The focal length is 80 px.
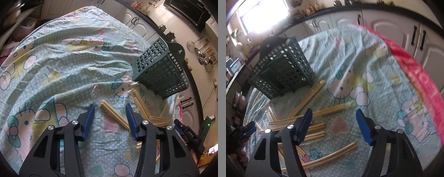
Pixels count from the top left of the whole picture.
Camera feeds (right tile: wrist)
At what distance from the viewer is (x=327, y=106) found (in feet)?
0.53

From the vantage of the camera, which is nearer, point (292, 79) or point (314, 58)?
point (292, 79)

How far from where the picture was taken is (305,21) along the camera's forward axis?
967 millimetres

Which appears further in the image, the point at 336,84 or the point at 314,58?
the point at 314,58

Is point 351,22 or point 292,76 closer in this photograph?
point 292,76

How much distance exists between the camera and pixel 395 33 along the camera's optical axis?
314 millimetres

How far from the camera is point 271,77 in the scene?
16.3 centimetres

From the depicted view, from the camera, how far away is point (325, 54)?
279 millimetres

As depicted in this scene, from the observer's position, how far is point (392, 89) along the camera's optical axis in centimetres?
14.7

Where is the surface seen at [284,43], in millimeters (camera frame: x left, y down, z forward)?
(131, -122, 168)

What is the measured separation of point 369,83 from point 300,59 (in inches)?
6.31

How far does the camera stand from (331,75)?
0.21m

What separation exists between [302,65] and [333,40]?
0.810 feet

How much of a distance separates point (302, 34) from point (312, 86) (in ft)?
4.95

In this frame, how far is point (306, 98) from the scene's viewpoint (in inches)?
7.22

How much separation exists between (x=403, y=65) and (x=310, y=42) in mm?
445

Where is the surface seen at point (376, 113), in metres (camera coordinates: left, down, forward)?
(-0.075, 0.043, 0.130)

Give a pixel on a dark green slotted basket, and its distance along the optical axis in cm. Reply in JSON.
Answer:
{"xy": [280, 68], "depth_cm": 15.2}
